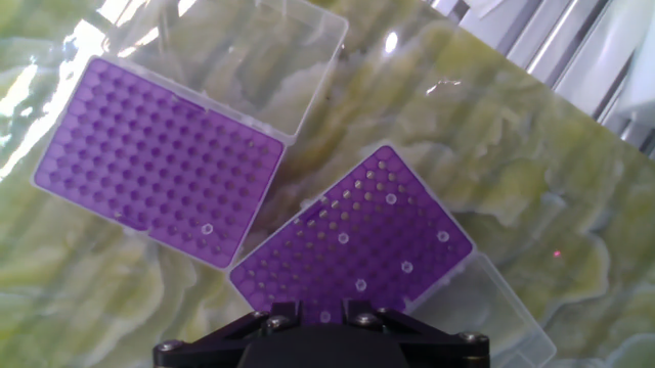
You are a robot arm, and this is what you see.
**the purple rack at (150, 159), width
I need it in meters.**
0.078 meters

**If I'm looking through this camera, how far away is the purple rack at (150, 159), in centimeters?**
26.1 centimeters

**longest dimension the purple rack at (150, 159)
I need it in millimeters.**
121 millimeters

